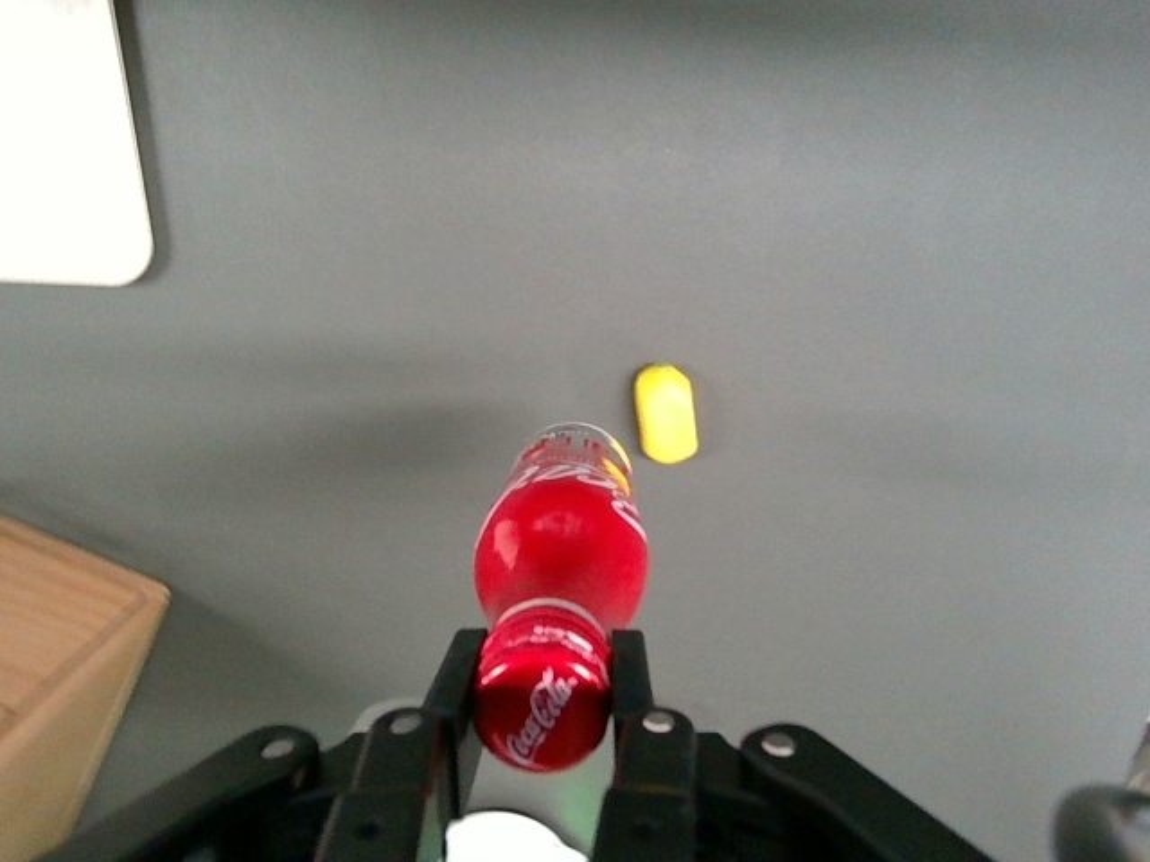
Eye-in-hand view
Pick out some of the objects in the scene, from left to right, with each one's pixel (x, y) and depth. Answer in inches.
white rectangular board: [74, 211], 19.6 in
wooden box: [78, 627], 20.9 in
yellow plastic capsule: [663, 397], 20.6 in

